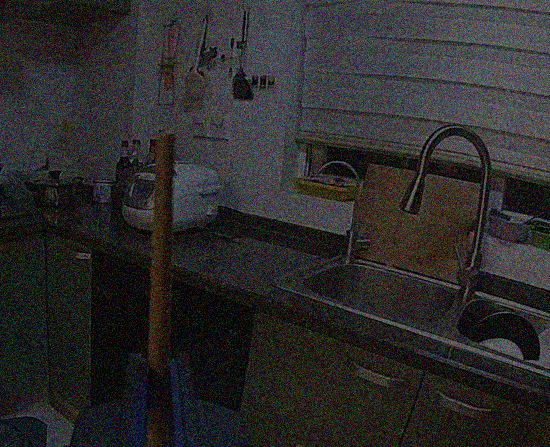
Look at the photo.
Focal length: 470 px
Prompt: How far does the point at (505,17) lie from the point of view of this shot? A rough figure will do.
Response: 1.2m

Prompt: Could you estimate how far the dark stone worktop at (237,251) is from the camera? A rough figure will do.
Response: 1.4m

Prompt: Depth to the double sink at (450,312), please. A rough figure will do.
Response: 1.0m

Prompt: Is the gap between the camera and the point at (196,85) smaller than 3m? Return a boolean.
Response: true

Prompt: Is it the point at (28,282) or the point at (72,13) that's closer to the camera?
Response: the point at (28,282)

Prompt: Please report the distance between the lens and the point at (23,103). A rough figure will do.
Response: 1.9m

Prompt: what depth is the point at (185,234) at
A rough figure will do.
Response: 1.5m

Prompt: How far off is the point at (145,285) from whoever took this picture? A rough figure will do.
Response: 1.2m

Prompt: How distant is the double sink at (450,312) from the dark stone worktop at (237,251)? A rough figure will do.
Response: 0.6m

